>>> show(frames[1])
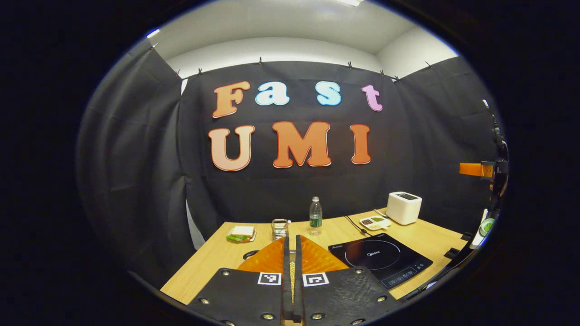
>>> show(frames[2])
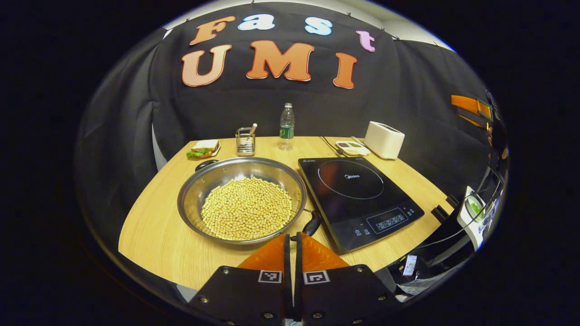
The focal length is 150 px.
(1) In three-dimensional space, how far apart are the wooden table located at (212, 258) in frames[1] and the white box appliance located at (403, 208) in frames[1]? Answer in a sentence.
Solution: The 3D distance between the wooden table located at (212, 258) in frames[1] and the white box appliance located at (403, 208) in frames[1] comes to 93.7 centimeters.
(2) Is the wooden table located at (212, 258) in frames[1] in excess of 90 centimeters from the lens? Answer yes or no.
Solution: No
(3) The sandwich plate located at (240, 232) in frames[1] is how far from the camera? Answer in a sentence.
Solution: The sandwich plate located at (240, 232) in frames[1] has a depth from the camera of 59.2 centimeters.
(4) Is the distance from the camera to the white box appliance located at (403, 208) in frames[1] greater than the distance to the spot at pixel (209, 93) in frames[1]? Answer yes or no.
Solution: No
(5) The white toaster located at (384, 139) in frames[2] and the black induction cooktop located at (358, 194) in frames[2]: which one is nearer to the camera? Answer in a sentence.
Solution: The white toaster located at (384, 139) in frames[2] and the black induction cooktop located at (358, 194) in frames[2] differ in depth, and the closer of them is the black induction cooktop.
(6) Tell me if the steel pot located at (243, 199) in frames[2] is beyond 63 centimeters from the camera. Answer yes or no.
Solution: No
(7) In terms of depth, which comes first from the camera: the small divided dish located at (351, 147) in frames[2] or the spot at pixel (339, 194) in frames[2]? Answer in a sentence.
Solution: Comparing the small divided dish located at (351, 147) in frames[2] with the spot at pixel (339, 194) in frames[2], the nearer to the camera is the spot at pixel (339, 194) in frames[2].
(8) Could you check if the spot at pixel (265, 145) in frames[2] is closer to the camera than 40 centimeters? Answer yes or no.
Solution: No
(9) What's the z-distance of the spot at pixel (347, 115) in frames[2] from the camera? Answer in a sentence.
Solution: Relative to the camera, the spot at pixel (347, 115) in frames[2] sits at a depth of 87.5 centimeters.
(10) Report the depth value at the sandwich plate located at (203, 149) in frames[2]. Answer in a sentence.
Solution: Seen from the camera, the sandwich plate located at (203, 149) in frames[2] lies at a depth of 52.1 centimeters.
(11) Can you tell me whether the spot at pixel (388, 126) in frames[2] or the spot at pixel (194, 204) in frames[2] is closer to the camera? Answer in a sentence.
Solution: Looking at the spot at pixel (388, 126) in frames[2] and the spot at pixel (194, 204) in frames[2], the camera sits closer to the spot at pixel (194, 204) in frames[2].
